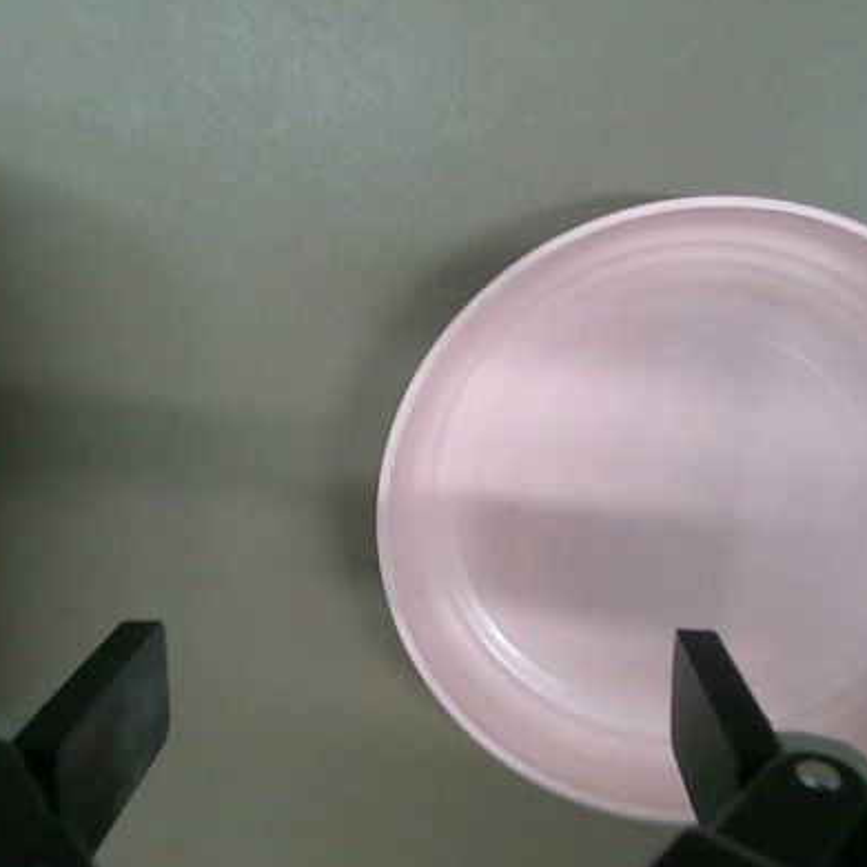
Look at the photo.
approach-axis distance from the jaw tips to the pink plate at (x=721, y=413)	0.114 m.
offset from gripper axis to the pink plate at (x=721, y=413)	0.089 m to the right and 0.032 m up.
